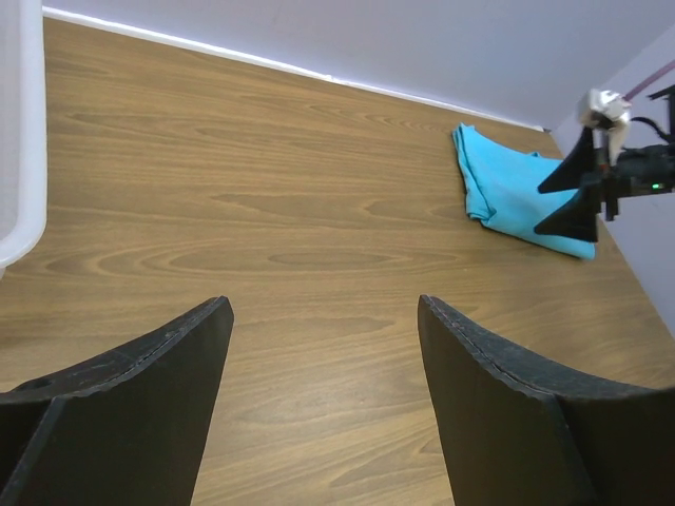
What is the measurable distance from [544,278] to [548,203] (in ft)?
0.49

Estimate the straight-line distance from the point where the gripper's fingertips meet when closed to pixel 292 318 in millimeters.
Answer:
258

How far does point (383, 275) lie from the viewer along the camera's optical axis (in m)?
0.48

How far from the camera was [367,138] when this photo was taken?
0.60 m

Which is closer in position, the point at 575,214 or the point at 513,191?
the point at 575,214

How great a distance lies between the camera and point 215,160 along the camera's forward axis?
0.46m

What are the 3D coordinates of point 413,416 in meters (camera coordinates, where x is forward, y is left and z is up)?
(0.405, -0.072, -0.155)

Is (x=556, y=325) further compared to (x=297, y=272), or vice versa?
(x=556, y=325)

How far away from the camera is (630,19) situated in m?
0.70

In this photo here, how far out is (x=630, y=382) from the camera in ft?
1.91

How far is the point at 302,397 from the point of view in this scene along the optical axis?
0.37 metres

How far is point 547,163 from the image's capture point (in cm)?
75.0

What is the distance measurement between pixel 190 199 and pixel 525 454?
40.5cm

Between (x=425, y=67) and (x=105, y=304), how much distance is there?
23.41 inches

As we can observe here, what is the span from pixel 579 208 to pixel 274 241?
1.227 ft

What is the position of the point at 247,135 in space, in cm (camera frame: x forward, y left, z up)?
(49.4, 11.2, 14.8)

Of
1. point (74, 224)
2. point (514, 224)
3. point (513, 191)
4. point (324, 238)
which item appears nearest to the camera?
point (74, 224)

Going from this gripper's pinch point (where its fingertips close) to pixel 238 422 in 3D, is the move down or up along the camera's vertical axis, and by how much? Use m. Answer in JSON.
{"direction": "down", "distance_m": 0.116}

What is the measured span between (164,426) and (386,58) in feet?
2.17

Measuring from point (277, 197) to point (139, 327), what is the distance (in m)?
0.20

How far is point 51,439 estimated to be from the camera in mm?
58

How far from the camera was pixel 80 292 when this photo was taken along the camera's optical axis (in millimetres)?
329

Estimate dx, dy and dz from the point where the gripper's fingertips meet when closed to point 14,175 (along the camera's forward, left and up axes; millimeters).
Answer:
(110, 201, 69)

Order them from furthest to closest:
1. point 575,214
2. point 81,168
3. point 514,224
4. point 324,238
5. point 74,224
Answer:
point 514,224
point 575,214
point 324,238
point 81,168
point 74,224

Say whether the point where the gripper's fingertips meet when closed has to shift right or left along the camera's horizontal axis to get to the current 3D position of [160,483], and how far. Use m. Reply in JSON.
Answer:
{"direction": "left", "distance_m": 0.035}

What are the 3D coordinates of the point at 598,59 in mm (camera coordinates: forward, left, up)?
(759, -480, 371)
